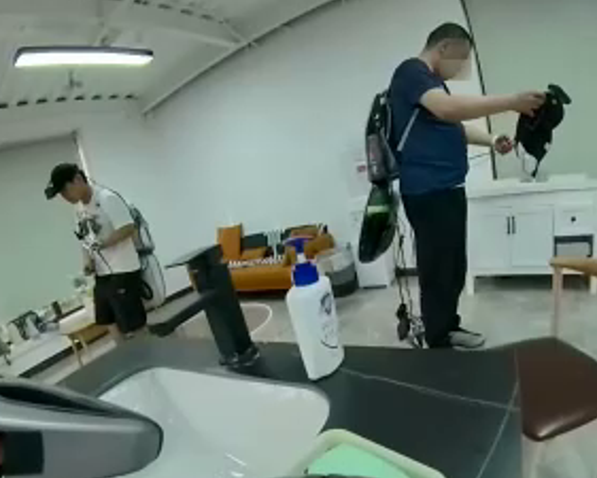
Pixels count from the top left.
depth order pixel (328, 226) vs pixel (445, 300) - farther: pixel (328, 226)
pixel (270, 423) camera depth: 0.3 m
range to pixel (173, 115): 3.8 m
depth to pixel (292, 306): 0.3 m
camera-nearest of pixel (115, 171) and pixel (564, 279): pixel (564, 279)
